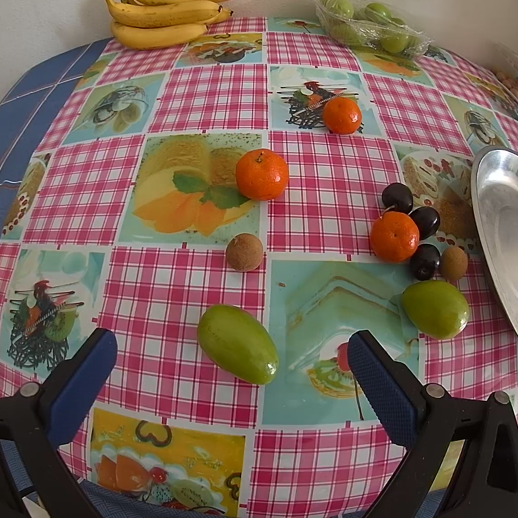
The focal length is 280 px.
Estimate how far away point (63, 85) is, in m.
0.345
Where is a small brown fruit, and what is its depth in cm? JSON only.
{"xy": [243, 254], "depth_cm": 17.6}
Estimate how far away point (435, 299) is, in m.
0.143
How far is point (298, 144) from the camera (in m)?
0.234
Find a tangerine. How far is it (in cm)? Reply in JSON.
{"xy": [394, 233], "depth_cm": 16.3}
